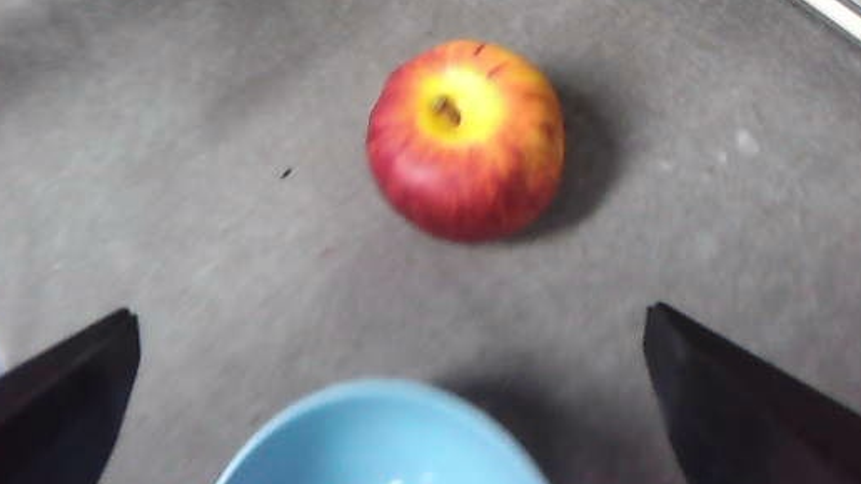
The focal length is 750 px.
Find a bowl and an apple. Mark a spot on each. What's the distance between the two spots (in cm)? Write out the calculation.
Bowl: at (382, 468), depth ≈ 26.3 cm
Apple: at (468, 139), depth ≈ 25.5 cm
Gap in the image plane ≈ 11.8 cm
Depth gap = 26.3 − 25.5 = 0.8 cm
Straight-line distance = √(gap in the image plane² + depth gap²) = √(11.8² + 0.8²) = 11.8 cm
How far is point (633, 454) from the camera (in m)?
0.26
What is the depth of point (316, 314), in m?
0.31
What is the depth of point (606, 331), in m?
0.28
